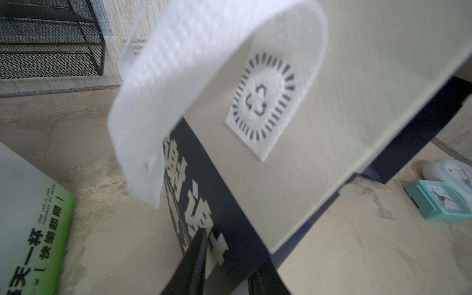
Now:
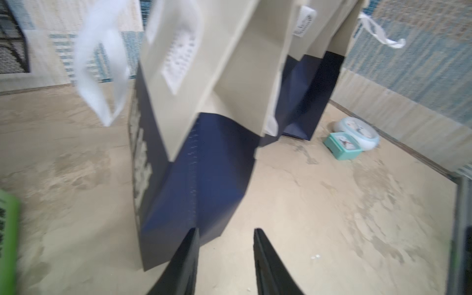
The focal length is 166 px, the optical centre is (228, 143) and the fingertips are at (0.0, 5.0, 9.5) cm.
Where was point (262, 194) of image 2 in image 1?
[310, 248]
